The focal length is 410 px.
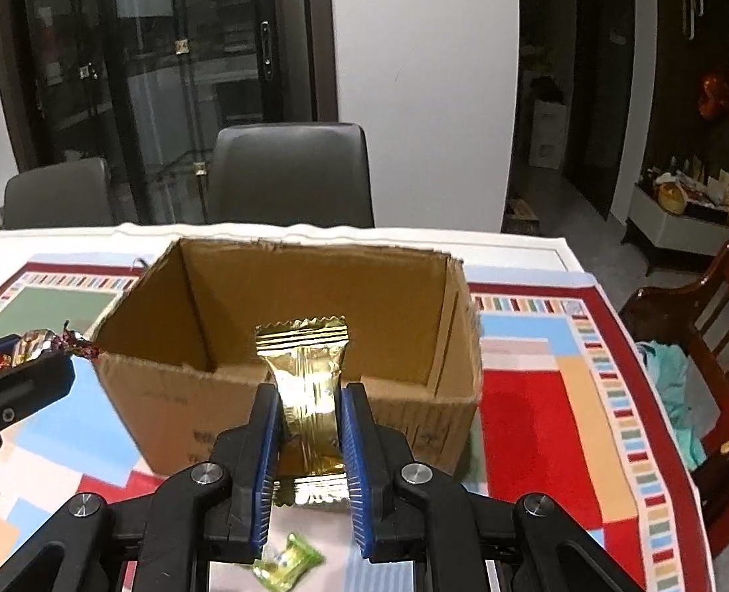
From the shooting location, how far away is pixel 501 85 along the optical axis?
44.61 inches

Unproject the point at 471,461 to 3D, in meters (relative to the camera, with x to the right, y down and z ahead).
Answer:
(0.093, 0.138, 0.317)

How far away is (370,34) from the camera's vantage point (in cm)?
106.7

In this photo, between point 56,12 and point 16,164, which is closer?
point 56,12

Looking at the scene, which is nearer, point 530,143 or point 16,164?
point 16,164

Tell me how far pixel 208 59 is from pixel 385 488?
1.55 meters

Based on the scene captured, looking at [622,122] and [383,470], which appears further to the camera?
[622,122]

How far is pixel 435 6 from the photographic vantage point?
100.1cm

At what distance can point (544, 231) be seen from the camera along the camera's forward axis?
222.7 cm

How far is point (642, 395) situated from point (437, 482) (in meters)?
0.41

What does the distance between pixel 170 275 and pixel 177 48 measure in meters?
1.36

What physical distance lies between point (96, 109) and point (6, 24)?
69.8 centimetres

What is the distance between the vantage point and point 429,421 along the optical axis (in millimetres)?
192

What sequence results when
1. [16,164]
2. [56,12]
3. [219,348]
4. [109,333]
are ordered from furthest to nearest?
[16,164] > [56,12] > [219,348] > [109,333]

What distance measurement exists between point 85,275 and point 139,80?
3.840ft

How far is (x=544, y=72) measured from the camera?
2.97 meters

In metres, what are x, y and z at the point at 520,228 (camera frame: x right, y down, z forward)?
(0.721, -0.301, 1.774)

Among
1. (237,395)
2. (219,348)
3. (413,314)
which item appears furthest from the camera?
(219,348)

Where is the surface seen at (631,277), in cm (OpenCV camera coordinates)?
(144.0, -8.8, 185.5)

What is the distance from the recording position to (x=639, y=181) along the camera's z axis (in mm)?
1911

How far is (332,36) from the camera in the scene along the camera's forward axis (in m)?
1.08

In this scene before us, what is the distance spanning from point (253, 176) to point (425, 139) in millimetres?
640

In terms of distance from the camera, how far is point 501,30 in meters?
1.02
